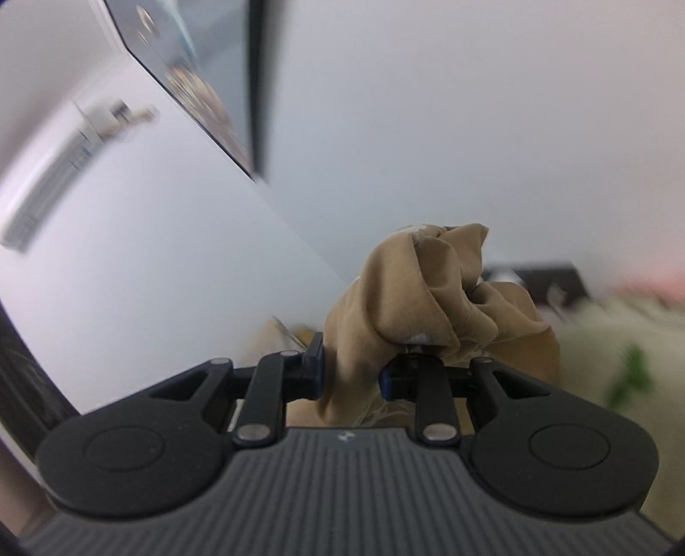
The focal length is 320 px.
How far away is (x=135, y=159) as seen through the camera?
4.086ft

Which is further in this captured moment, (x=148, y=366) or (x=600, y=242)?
(x=148, y=366)

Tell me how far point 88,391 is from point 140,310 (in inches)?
21.07

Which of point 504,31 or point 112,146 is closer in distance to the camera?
point 504,31

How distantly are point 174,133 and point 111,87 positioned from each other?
60.1 cm

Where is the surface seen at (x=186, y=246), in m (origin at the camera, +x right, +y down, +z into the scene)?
(-0.726, -0.102, 1.300)

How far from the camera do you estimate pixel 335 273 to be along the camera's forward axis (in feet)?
4.80

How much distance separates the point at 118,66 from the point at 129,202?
945mm

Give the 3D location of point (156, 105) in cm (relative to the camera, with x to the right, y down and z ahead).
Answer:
(-101.5, -86.7, 129.0)

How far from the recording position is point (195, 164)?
1.34m

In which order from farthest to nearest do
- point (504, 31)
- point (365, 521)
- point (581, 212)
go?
point (581, 212) → point (504, 31) → point (365, 521)

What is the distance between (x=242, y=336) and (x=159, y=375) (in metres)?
0.45

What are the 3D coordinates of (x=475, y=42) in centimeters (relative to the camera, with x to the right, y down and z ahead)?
(10.6, -18.8, 19.7)

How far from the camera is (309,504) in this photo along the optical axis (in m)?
0.04

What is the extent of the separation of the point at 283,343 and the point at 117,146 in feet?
4.25

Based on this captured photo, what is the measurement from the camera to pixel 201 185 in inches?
52.91

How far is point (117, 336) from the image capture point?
1.16 metres

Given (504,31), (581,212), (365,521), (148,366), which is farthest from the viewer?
(148,366)

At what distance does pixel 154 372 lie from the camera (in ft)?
3.91

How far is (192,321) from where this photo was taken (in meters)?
1.27

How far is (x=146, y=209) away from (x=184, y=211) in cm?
20.1

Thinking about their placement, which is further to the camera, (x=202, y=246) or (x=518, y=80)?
(x=202, y=246)

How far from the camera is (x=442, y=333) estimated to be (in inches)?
3.67
